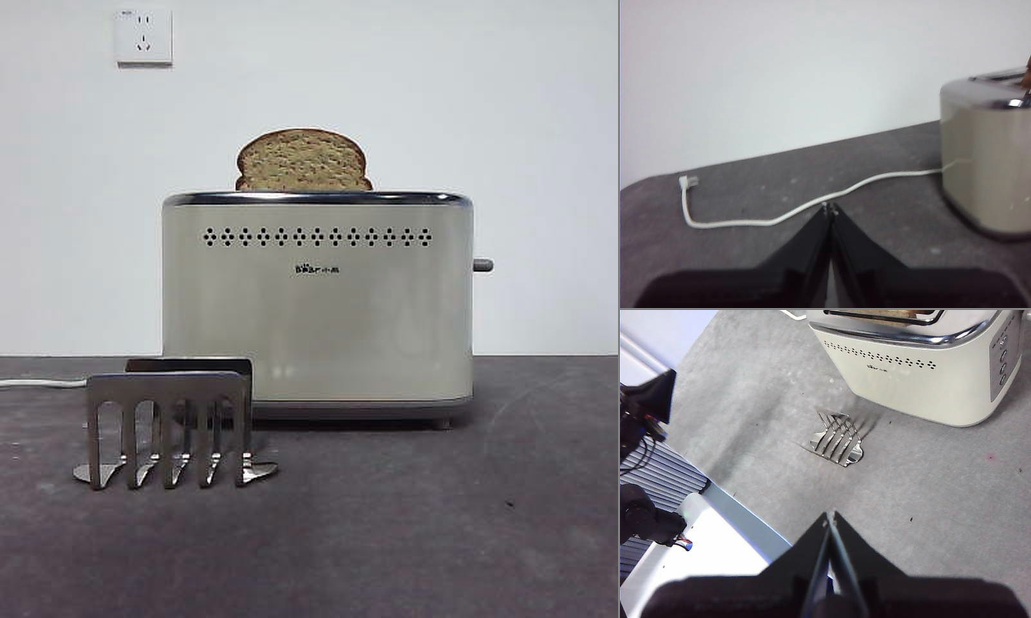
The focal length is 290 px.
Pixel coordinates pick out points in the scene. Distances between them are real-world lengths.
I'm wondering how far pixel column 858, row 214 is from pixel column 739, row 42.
Around 0.487 metres
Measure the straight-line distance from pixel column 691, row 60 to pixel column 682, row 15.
Around 0.095 metres
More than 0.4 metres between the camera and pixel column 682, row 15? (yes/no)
Yes
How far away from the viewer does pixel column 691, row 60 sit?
Around 0.677 metres
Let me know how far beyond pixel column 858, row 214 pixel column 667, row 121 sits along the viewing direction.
Around 0.259 metres
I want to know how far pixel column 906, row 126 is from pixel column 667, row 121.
Around 0.613 metres
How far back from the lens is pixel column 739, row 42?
Around 0.679 metres
